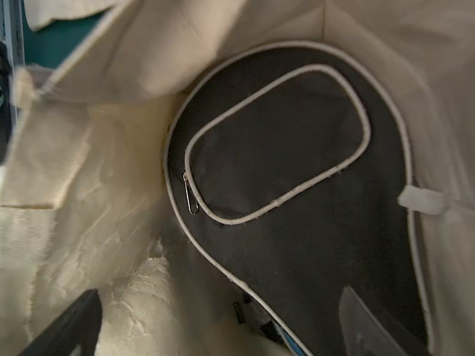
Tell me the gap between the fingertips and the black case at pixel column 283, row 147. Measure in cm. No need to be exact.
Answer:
17 cm
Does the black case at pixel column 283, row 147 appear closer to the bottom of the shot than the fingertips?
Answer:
no
